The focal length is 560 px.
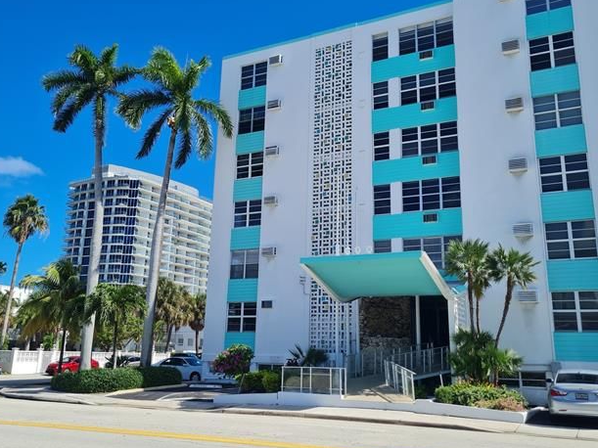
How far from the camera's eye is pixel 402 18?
30753 millimetres

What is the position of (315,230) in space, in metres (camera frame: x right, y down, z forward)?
(0.89, 0.33, 30.05)

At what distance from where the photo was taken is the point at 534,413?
60.9 ft

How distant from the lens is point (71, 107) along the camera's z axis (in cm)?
3010

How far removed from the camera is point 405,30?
101ft

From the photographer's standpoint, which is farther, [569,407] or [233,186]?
[233,186]

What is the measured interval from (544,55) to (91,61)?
75.5 ft

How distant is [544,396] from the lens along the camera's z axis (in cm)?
2251

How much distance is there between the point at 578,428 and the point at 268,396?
10.4 m

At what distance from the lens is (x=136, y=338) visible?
6836 centimetres

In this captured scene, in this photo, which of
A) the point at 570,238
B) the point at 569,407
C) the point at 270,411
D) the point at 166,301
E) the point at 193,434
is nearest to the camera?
the point at 193,434

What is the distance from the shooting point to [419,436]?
13.3 m

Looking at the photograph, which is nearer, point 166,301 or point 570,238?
point 570,238

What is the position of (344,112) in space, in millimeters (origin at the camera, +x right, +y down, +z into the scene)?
(2498, -6224, 30862)

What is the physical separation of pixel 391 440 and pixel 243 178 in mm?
22824

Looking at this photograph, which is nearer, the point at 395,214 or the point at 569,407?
the point at 569,407

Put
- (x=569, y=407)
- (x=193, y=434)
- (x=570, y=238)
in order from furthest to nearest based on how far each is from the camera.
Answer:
(x=570, y=238), (x=569, y=407), (x=193, y=434)

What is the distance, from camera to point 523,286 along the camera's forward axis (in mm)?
21972

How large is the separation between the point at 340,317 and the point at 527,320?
8096mm

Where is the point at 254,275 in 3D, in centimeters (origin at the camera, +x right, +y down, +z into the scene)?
(-245, 285, 3134)

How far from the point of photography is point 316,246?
97.7ft

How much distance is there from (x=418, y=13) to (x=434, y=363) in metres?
18.5

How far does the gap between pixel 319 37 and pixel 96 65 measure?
502 inches
